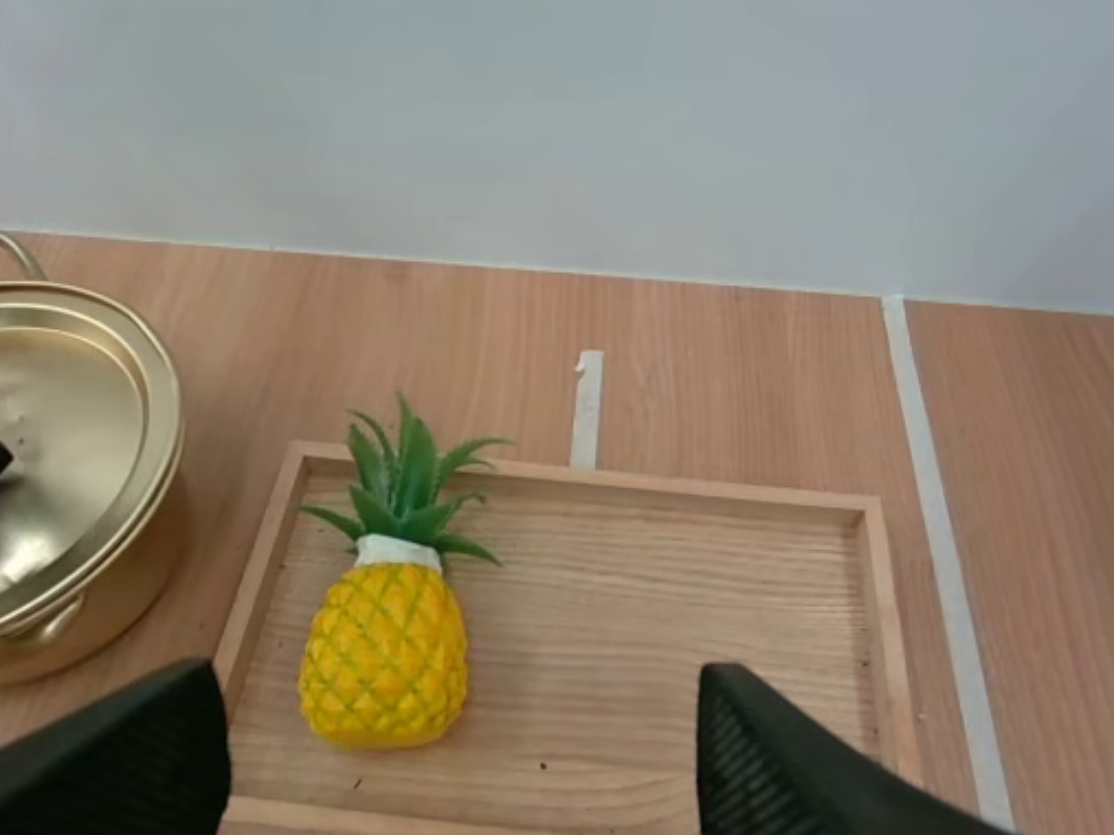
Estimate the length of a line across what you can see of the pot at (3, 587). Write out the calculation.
Actual size ~ 18.3 cm
Edge pixels: (16, 240), (16, 680)
Apparent size = 680 - 240 = 440 px
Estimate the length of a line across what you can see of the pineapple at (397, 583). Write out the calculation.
Actual size ~ 12.6 cm
Edge pixels: (389, 746), (408, 403)
Apparent size = sqrt((408 - 389)**2 + (746 - 403)**2) = 344 px
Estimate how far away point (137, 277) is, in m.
0.46
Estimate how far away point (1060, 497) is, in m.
0.40
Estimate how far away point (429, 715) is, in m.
0.28
